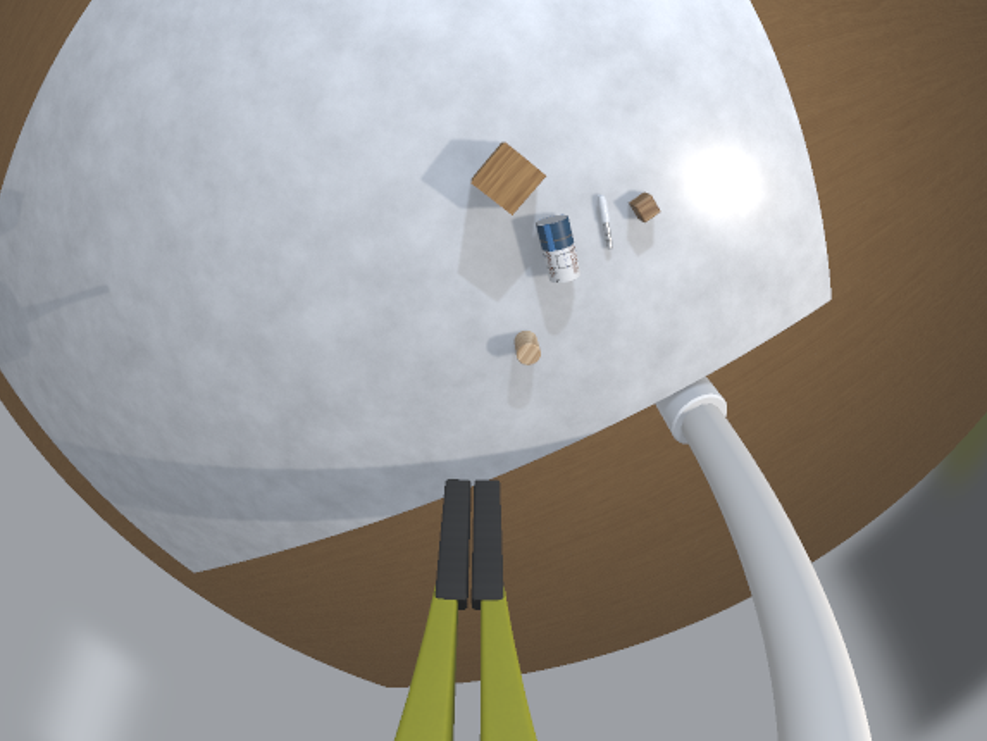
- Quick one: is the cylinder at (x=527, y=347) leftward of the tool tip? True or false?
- False.
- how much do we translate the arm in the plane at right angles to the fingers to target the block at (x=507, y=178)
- Right by 22 mm, then up by 55 mm.
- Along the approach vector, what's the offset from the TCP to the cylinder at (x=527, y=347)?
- 290 mm.
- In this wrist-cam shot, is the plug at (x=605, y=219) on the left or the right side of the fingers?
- Right.
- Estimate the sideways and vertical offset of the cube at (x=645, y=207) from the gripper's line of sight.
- Right by 161 mm, then up by 31 mm.
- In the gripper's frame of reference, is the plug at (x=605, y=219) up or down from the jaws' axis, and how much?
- Up by 14 mm.
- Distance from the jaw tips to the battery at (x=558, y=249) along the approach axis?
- 291 mm.
